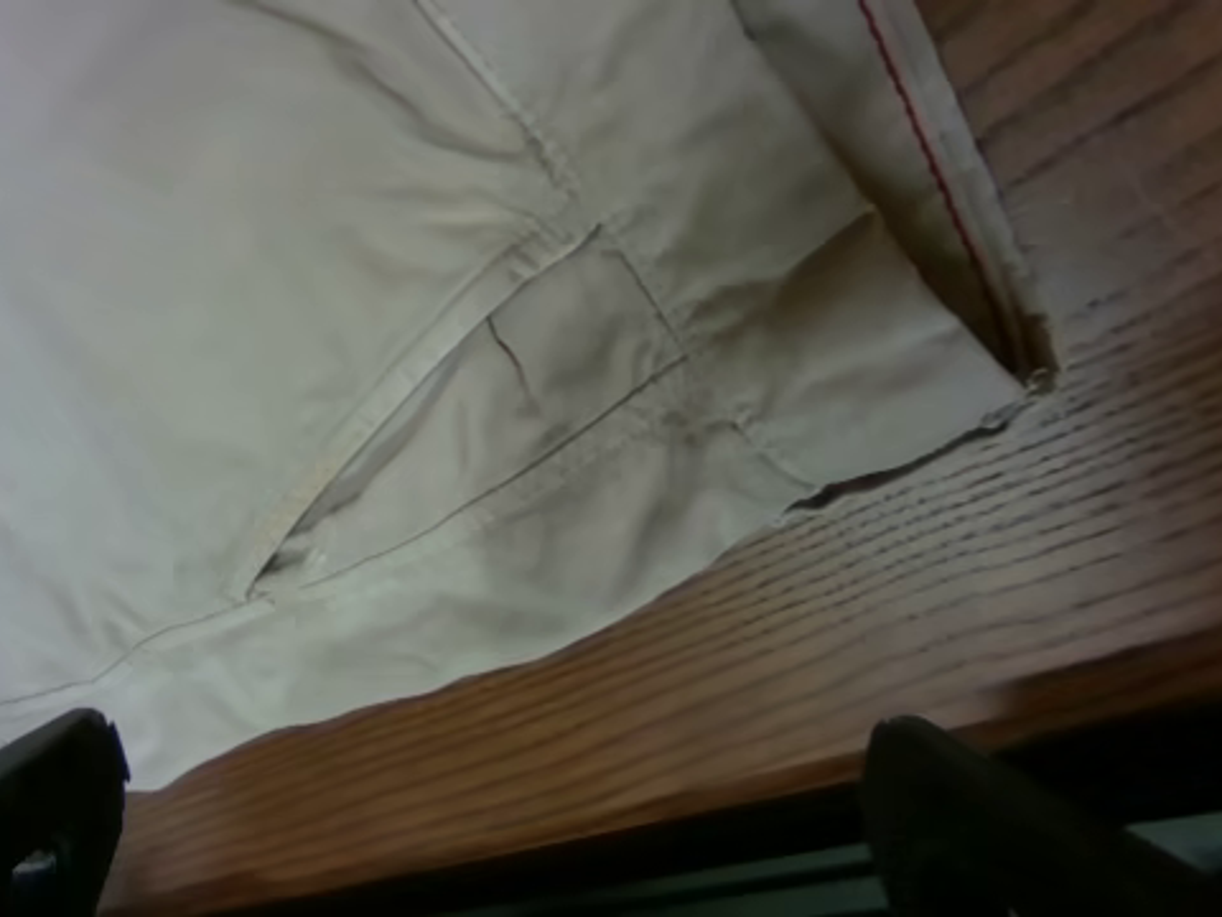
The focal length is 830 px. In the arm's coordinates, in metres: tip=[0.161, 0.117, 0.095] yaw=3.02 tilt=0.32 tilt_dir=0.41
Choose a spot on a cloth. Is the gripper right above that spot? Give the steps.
Cloth: pixel (281, 334)
Spot straight below the gripper: (614, 397)
Error right in the image ~ -0.078 m
Error up in the image ~ 0.000 m
Image right, in the arm's axes = (cos(yaw), sin(yaw)) = (cos(3.02), sin(3.02)) = (-0.993, 0.121)
Image up, in the arm's axes = (-sin(yaw), cos(yaw)) = (-0.121, -0.993)
Move = error right * image right + error up * image up = -0.078 * (-0.993, 0.121) + 0.000 * (-0.121, -0.993) = (0.077, -0.009) m
New position = tip + move = (0.161, 0.117) + (0.077, -0.009) = (0.238, 0.108) m
Length of the move = sqrt(0.077**2 + (-0.009)**2) = 0.078 m
Lined up (within 0.02 m)? 0.078 >= 0.02, so no
